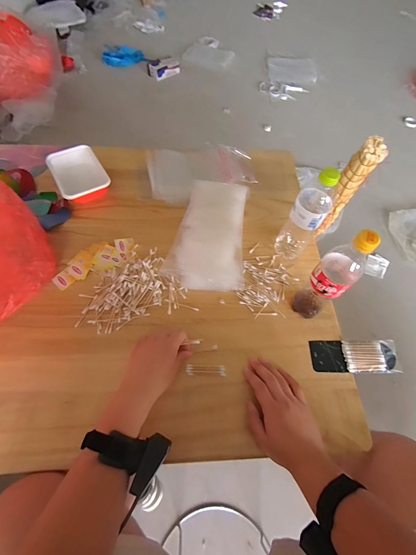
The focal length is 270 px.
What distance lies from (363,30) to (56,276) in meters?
2.706

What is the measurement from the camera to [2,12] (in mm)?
1379

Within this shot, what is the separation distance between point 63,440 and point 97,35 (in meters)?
2.521

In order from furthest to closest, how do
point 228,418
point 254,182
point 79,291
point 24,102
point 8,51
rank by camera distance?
1. point 24,102
2. point 8,51
3. point 254,182
4. point 79,291
5. point 228,418

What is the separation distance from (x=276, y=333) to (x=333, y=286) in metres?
0.159

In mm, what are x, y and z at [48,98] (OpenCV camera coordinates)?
(-938, -1050, 1585)

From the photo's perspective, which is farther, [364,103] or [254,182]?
[364,103]

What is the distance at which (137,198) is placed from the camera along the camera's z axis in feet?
2.218

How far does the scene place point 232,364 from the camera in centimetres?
50.9

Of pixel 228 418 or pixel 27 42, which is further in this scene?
pixel 27 42

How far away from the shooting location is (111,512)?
1.113 ft

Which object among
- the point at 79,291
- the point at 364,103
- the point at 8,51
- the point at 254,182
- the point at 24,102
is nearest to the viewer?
the point at 79,291

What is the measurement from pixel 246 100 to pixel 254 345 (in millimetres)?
1720

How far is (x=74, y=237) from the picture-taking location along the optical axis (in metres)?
0.620

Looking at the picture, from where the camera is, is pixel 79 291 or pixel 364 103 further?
pixel 364 103

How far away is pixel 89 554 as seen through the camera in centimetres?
31.6

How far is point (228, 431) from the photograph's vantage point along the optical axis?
1.490ft

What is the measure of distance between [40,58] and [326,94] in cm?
169.4

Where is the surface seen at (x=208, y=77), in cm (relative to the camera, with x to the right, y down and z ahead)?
(0.1, -131.0, 177.0)

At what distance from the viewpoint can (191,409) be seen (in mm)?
464

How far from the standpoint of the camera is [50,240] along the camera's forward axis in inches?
23.84

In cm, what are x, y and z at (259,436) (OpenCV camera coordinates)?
(8.3, 25.8, 43.8)

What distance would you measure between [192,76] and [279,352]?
1.941 m
